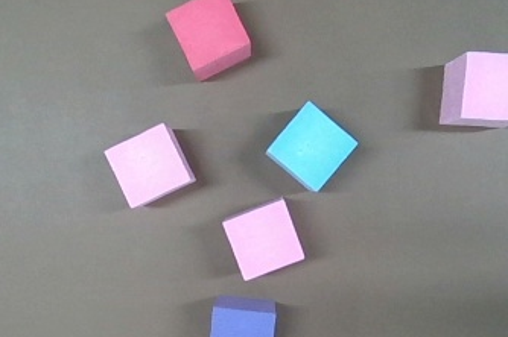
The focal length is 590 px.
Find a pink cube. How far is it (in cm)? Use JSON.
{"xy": [149, 166], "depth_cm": 55.6}
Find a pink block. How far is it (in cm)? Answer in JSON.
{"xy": [213, 40], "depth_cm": 54.2}
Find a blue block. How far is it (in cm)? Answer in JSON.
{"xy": [312, 146], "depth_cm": 54.5}
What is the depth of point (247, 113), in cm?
60.5
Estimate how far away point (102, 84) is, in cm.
61.0
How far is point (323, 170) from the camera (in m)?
0.546
